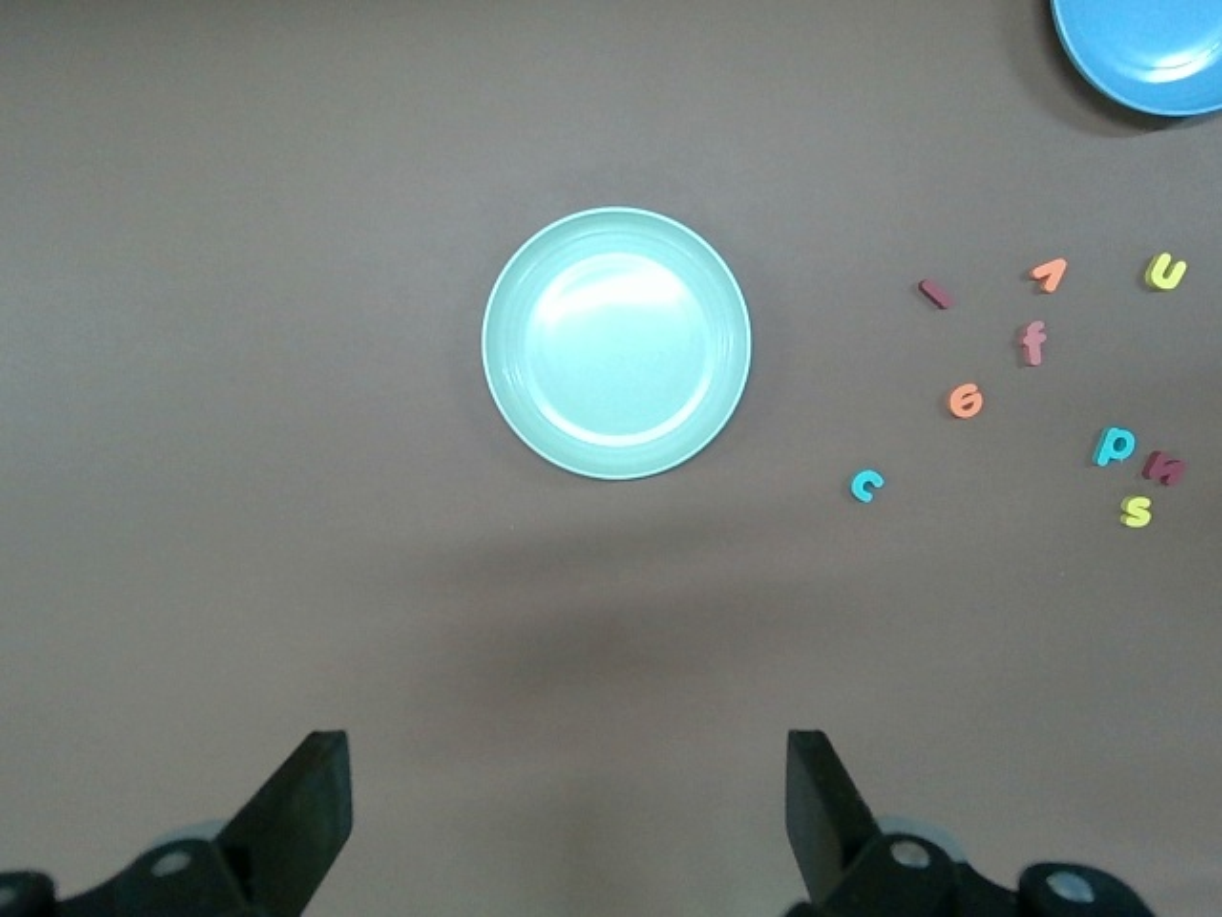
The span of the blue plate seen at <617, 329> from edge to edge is 7.7 in.
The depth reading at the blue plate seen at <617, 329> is 22.0 in.
